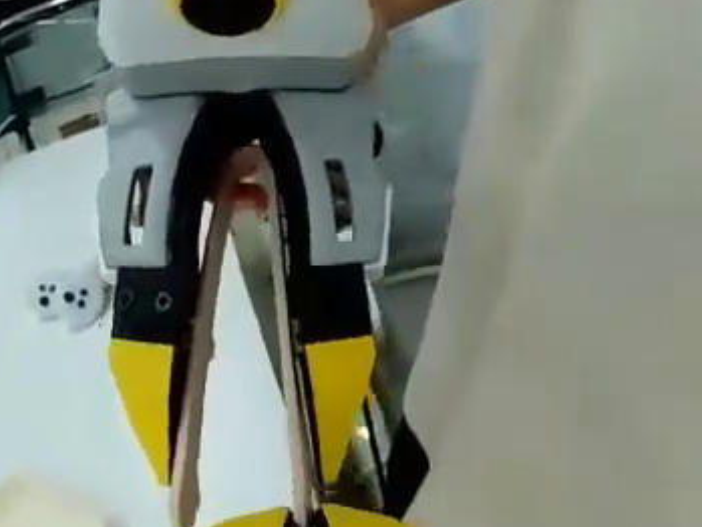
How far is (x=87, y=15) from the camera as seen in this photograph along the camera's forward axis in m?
4.054

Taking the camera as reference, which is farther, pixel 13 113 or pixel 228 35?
pixel 13 113

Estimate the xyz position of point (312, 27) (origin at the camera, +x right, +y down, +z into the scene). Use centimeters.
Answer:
(-0.8, -6.3, 10.1)

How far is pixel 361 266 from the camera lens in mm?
129

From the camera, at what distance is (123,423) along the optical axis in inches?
13.80

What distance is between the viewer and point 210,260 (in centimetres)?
13.9

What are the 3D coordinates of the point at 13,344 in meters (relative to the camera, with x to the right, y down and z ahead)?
(-0.455, 0.100, 0.438)

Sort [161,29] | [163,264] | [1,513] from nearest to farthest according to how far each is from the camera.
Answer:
[161,29], [163,264], [1,513]

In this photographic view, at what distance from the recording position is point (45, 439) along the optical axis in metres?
0.326

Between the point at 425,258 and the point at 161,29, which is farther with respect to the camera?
the point at 425,258

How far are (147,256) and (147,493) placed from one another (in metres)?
0.285

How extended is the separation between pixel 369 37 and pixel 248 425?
339mm

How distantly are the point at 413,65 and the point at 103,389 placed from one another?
0.827 meters

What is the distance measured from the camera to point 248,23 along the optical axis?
0.092 m

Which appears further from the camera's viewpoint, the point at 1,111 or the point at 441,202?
the point at 1,111

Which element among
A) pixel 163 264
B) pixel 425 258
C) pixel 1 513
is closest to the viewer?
pixel 163 264

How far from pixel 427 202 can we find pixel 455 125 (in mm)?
197

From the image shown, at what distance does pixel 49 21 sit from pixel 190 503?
631.3 centimetres

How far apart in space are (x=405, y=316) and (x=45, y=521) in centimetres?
76.9

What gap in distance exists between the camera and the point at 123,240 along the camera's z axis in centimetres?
11.6

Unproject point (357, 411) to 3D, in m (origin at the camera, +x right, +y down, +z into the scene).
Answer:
(0.002, 0.043, 0.120)

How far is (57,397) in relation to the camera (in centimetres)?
37.1

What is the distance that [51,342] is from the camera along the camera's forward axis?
0.444m
